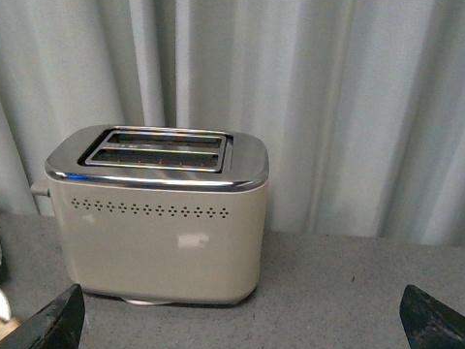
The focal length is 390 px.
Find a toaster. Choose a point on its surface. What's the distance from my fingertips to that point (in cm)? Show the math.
Where the fingertips would meet: pixel (233, 295), depth ≈ 10.0 cm
Toaster: pixel (159, 214), depth ≈ 40.8 cm
Forward = object depth − fingertip depth = 40.8 − 10.0 = 30.8 cm
Right of the fingertips ≈ -5.4 cm
Down from the fingertips ≈ -1.6 cm
Distance = √(forward² + right² + down²) = √(30.8² + (-5.4)² + (-1.6)²) = 31.3 cm
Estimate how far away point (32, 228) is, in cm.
63.9
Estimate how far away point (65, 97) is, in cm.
54.9
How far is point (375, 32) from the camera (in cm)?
49.3
